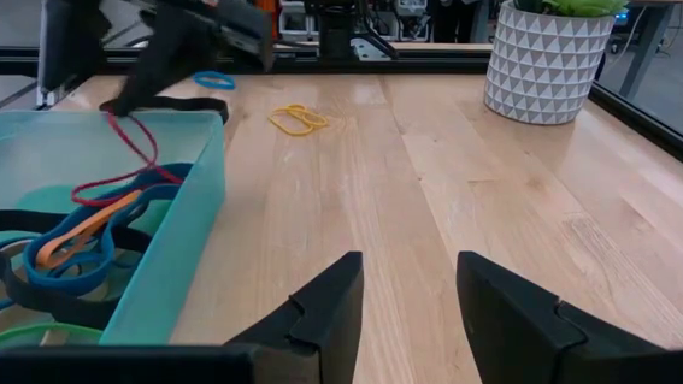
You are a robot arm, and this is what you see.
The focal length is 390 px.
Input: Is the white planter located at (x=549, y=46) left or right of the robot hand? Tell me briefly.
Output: My answer: right.
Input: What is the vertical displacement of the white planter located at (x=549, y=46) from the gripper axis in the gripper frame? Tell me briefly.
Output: 2.5 in up.
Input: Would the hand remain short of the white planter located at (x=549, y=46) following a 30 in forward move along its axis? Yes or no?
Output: no
